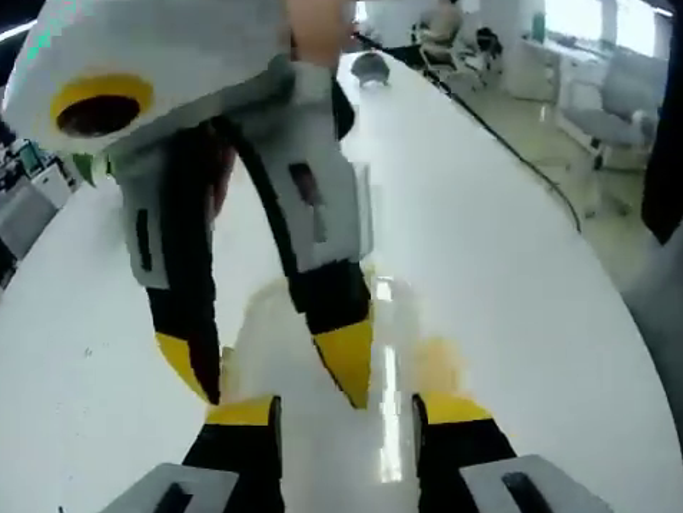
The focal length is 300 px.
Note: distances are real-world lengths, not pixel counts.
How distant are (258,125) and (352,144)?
0.436 m

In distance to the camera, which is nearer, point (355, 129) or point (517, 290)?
point (517, 290)

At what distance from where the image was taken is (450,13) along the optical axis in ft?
7.044

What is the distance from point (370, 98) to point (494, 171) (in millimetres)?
434

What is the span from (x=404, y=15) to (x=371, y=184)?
155.05 inches

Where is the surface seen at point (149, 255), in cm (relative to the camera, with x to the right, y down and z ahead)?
(-7.9, 0.0, 10.8)

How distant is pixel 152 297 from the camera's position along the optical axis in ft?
0.370

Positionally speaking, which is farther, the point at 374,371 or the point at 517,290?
the point at 517,290

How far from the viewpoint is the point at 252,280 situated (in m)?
0.304

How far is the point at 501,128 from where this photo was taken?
2214 millimetres

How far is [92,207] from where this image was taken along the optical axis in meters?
0.566

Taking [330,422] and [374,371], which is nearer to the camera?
[330,422]

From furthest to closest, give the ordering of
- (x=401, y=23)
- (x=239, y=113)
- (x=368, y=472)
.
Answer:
(x=401, y=23)
(x=368, y=472)
(x=239, y=113)

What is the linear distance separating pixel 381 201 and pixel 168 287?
0.957 feet

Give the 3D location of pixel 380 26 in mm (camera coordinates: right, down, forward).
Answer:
(477, -2907, 3016)

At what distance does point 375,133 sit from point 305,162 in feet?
1.545

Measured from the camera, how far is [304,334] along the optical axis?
249 mm

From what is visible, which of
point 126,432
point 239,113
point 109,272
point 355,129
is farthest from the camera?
point 355,129

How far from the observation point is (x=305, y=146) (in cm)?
8.8

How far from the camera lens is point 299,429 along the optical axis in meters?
0.192

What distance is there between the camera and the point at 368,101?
2.183 ft

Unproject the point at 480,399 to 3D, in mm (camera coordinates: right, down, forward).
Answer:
(99, 102, 184)

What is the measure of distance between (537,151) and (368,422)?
2.449 metres
